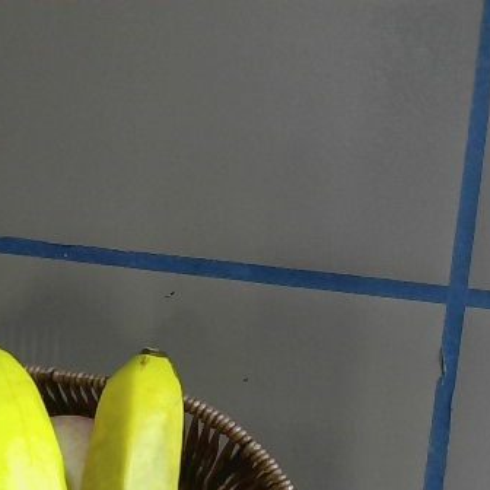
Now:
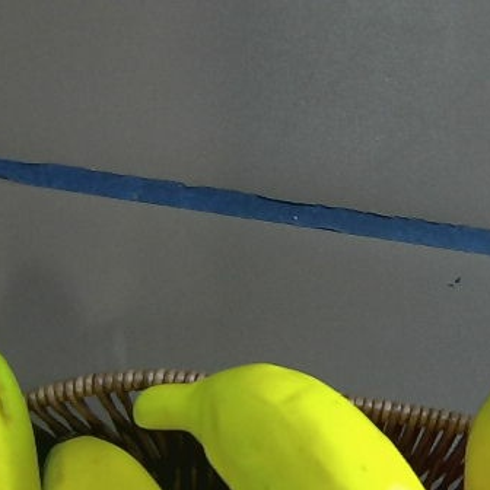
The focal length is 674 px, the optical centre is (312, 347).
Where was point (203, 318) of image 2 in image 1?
[6, 324]
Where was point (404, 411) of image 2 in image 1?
[91, 378]
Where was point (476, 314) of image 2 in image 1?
[184, 316]
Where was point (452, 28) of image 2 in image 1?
[169, 121]
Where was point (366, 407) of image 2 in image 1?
[68, 375]
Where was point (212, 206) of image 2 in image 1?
[12, 249]
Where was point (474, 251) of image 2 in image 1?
[183, 273]
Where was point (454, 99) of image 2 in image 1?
[169, 170]
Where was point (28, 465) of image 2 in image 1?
out of view
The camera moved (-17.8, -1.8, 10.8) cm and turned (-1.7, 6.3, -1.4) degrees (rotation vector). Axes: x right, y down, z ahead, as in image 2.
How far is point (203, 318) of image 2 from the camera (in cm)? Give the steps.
In image 1: (6, 324)
Lens distortion: small
With the camera's turn undone = (6, 324) rotated by (1.7, -6.3, 1.4) degrees = (-88, 293)
Parallax in x = -88 - 203 = -291 px
Pixels from centre = -88 - 312 = -400 px
Depth = (focal length * move right - pixels from centre * move ahead) / parallax = (674 * (-17.8) - (-400) * 10.8) / (-291) = (-11997.2 - (-4320)) / (-291) = -7677.2 / (-291) = 26.4 cm
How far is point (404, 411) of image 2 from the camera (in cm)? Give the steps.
In image 1: (91, 378)
Lens distortion: small
With the camera's turn undone = (91, 378) rotated by (1.7, -6.3, 1.4) degrees = (5, 352)
Parallax in x = 5 - 404 = -399 px
Pixels from centre = 5 - 312 = -307 px
Depth = (focal length * move right - pixels from centre * move ahead) / parallax = (674 * (-17.8) - (-307) * 10.8) / (-399) = (-11997.2 - (-3315.6)) / (-399) = -8681.6 / (-399) = 21.8 cm
